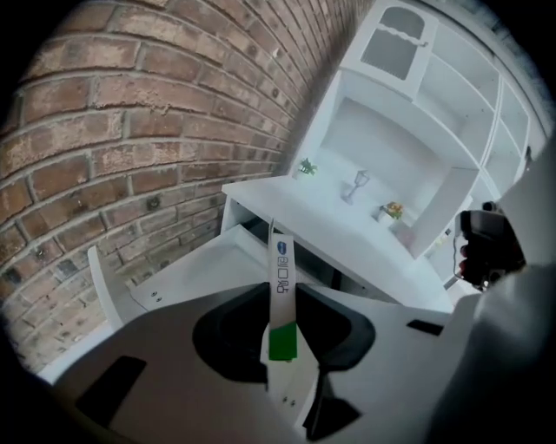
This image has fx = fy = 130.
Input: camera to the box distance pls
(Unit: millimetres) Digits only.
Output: 101
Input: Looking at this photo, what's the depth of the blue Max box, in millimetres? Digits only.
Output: Not in the image.
